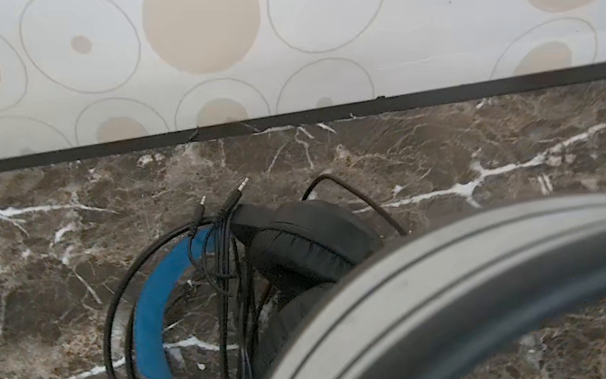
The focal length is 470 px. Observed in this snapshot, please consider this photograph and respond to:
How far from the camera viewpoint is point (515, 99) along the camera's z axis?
0.500m

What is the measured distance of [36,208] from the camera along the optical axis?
448 millimetres

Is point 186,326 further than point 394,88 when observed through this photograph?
No

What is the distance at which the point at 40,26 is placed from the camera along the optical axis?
1.332ft

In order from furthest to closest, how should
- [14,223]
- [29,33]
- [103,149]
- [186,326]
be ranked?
[103,149] > [14,223] > [29,33] > [186,326]

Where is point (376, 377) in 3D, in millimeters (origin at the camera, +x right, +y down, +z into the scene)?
(10, 24, 63)

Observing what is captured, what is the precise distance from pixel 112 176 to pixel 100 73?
0.305 ft

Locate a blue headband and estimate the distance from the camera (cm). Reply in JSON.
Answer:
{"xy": [153, 332], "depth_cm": 34.3}

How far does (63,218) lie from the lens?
44.1 centimetres

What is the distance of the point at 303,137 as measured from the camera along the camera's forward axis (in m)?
0.484

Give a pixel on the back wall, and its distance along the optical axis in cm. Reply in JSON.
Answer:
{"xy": [232, 56], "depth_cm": 46.9}

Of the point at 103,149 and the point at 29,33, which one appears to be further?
the point at 103,149

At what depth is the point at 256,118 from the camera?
1.716 ft

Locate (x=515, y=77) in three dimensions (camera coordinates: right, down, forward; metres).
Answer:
(0.212, -0.102, 0.533)

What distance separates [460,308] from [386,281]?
0.056ft

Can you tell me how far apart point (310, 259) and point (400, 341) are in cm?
24.8

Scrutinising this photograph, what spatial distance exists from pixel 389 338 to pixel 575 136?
0.473 metres

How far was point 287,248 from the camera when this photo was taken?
0.320m

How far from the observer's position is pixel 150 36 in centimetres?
43.4
